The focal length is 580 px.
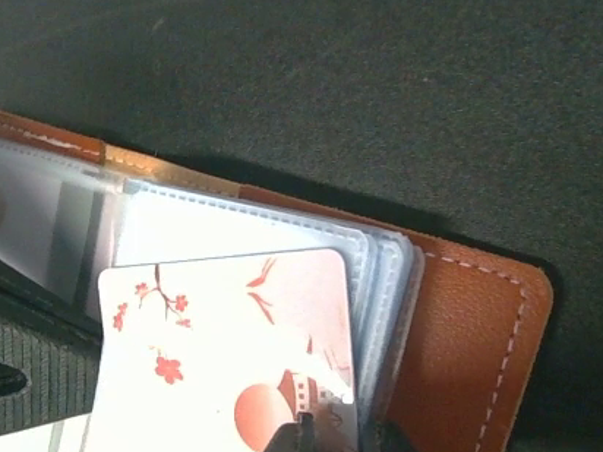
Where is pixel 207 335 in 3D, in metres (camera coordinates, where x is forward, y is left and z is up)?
(0.102, 0.017, -0.020)

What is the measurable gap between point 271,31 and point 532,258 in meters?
0.066

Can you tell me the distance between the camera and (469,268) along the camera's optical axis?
3.56 inches

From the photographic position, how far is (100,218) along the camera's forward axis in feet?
0.412

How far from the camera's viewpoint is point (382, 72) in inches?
4.04

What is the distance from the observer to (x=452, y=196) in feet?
0.311

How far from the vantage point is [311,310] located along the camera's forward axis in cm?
9.3

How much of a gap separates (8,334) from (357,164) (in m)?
0.076

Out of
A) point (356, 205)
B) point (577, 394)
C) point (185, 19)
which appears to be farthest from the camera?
point (185, 19)

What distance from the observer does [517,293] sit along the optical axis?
0.087 m

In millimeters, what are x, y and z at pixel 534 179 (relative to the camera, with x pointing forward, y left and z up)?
(88, -36, 7)

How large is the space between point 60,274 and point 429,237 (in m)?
0.086

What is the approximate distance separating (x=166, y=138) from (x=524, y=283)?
0.267 ft

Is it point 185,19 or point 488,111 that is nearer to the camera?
point 488,111

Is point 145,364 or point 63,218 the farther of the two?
point 63,218

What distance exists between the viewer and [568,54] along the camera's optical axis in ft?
0.285

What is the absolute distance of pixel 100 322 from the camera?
0.127 metres

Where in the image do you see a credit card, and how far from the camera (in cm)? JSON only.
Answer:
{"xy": [226, 354], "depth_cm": 10.0}
